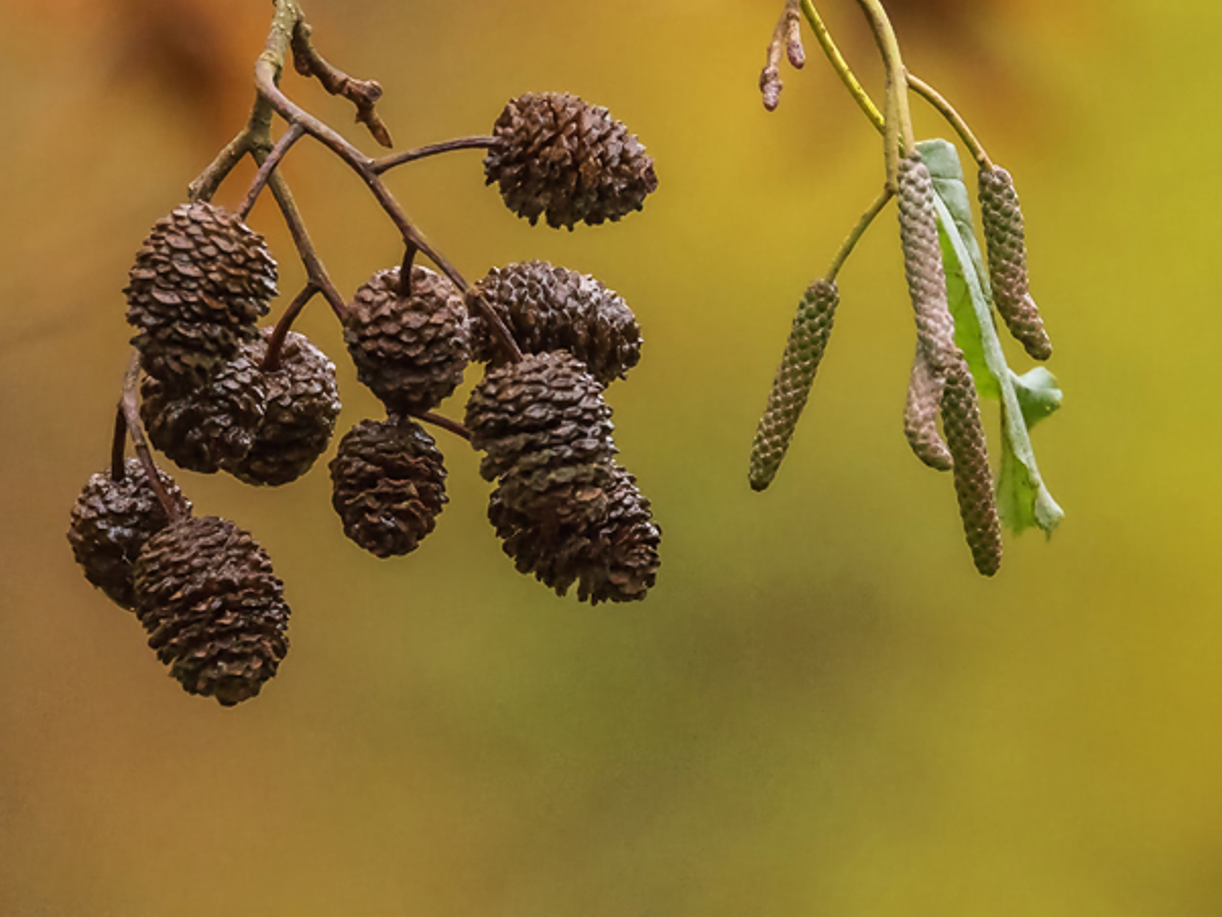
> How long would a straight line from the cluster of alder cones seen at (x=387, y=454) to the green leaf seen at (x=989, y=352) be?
~0.060 m.
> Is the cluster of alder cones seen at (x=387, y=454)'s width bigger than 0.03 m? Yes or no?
Yes.
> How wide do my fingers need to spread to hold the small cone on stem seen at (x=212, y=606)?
~0.014 m.
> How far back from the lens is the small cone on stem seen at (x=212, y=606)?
~0.229 m.
